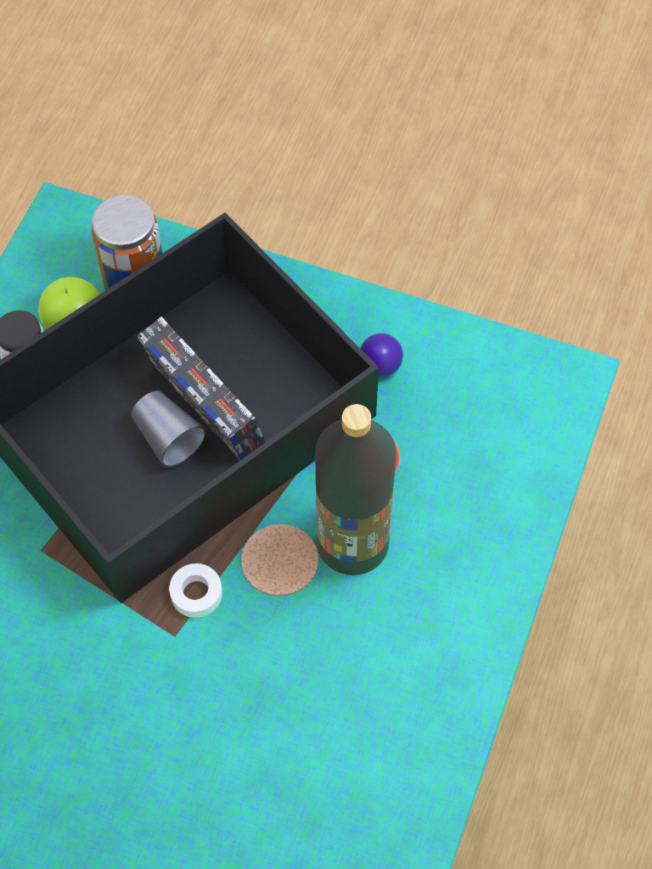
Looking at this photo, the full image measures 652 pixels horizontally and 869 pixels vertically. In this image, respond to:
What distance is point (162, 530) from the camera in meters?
1.74

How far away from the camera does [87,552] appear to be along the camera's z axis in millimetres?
1783

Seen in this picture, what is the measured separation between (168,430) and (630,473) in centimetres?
127.5

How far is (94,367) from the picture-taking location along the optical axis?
195.8 centimetres

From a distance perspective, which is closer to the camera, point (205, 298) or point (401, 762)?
point (401, 762)

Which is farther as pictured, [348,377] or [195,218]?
[195,218]

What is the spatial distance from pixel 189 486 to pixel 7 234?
142.3 cm

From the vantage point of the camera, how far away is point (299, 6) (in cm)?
342.4

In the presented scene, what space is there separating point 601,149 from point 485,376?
1430mm

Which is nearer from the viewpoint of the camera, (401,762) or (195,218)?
(401,762)

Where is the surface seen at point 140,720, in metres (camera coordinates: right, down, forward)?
(-0.212, 0.327, 1.736)

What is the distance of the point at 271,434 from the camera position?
1.91m

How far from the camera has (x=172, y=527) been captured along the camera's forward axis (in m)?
1.75

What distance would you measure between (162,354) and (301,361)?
0.645 feet

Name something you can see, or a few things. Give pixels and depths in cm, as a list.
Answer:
- coaster [279, 560]: 182.6 cm
- jar [124, 237]: 187.5 cm

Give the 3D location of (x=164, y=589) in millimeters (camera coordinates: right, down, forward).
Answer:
(-193, 185, 1813)

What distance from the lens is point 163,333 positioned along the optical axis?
187.2 cm

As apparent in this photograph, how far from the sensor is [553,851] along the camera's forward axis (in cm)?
251.9
